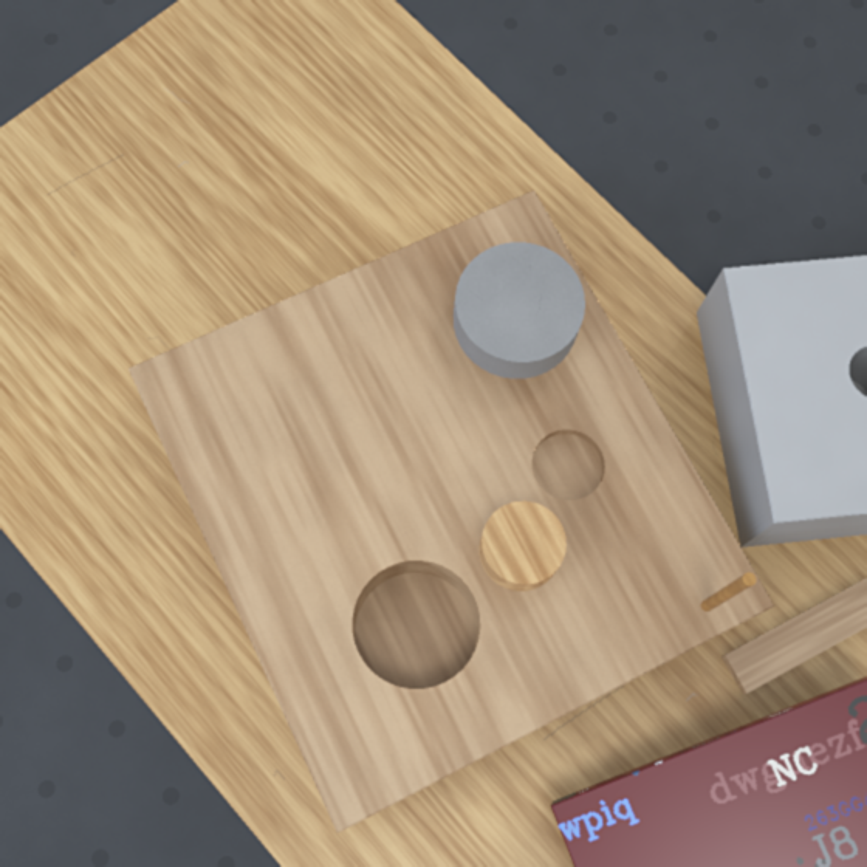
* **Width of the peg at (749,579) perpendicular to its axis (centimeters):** 0.4cm
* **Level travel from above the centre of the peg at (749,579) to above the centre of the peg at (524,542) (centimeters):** 6.8cm
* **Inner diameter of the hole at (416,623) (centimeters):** 4.5cm
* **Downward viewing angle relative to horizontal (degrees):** 73°
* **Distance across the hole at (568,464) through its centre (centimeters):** 2.7cm
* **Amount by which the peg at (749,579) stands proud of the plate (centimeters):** 5.3cm
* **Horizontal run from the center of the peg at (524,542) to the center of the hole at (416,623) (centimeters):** 4.5cm
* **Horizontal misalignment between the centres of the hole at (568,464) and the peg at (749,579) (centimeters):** 7.0cm
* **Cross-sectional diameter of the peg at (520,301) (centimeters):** 4.7cm
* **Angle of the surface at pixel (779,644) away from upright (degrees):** 90°
